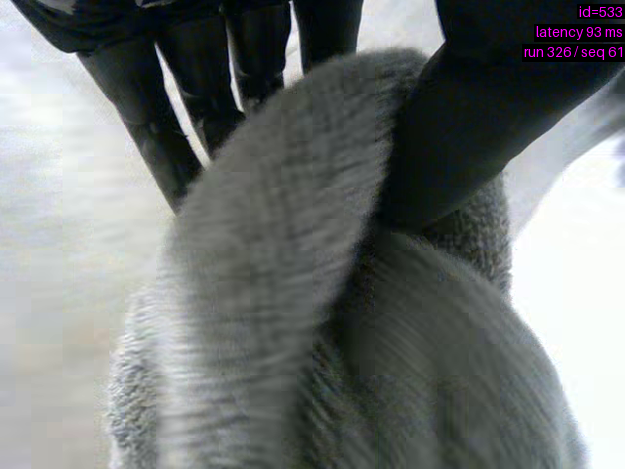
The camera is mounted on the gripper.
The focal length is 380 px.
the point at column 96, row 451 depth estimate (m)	0.48
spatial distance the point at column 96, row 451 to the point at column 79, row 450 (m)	0.02
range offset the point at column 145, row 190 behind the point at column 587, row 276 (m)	0.11
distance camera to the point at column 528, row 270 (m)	0.61
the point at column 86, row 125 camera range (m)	0.59
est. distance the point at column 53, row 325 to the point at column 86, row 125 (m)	0.30
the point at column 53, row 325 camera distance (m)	0.50
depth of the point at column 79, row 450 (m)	0.47
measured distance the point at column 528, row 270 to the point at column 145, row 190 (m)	0.61
